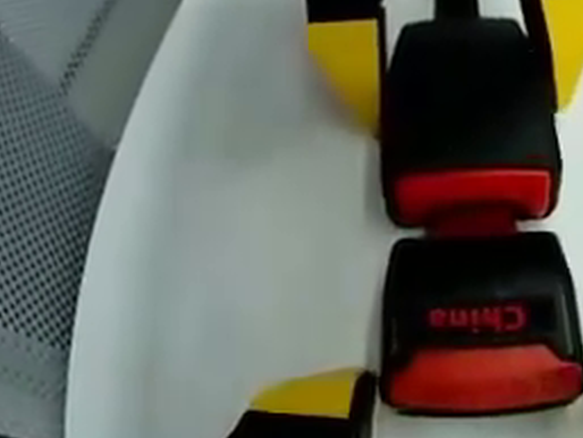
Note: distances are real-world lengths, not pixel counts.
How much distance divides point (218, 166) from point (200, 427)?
0.10 m

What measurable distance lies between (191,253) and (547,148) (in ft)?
0.41

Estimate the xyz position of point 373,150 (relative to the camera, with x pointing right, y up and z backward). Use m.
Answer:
(0.029, 0.024, -0.168)

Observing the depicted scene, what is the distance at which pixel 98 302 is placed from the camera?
0.18 meters

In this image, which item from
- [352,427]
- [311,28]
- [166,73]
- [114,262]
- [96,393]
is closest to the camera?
[352,427]

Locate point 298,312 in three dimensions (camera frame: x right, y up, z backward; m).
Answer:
(0.001, -0.029, -0.153)

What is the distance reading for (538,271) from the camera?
105 mm

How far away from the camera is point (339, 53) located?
13.8 cm

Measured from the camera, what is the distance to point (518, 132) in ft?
0.39

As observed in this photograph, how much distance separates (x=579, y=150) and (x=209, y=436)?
0.519 feet

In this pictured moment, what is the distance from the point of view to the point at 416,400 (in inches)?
4.23

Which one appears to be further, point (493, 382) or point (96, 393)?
point (96, 393)

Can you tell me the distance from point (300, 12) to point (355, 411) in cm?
18.1

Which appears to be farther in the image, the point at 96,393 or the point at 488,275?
the point at 96,393

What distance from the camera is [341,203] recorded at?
0.537 ft

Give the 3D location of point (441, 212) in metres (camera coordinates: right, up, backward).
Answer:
(0.042, 0.002, -0.130)

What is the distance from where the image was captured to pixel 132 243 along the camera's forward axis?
186 millimetres

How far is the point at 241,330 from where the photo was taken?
0.16 m

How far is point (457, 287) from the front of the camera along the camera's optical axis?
10.9 centimetres

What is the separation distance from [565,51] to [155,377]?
0.17 metres

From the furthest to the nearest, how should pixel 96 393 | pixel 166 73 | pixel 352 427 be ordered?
pixel 166 73 > pixel 96 393 > pixel 352 427

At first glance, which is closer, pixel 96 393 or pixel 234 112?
pixel 96 393

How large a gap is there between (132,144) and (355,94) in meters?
0.11
